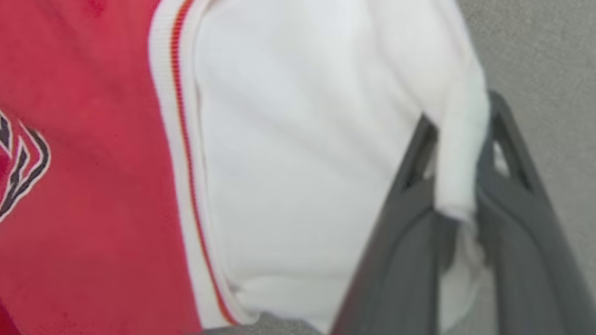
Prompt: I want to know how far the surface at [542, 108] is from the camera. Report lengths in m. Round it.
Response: 0.29 m.

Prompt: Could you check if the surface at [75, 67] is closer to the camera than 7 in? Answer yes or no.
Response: No

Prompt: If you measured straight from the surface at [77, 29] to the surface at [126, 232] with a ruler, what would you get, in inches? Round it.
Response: It comes to 4 in.

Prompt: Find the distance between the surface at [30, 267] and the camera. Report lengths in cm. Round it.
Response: 28 cm or so.

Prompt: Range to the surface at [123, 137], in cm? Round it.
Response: Somewhere near 28 cm.

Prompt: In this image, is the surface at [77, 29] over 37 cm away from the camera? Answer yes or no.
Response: No

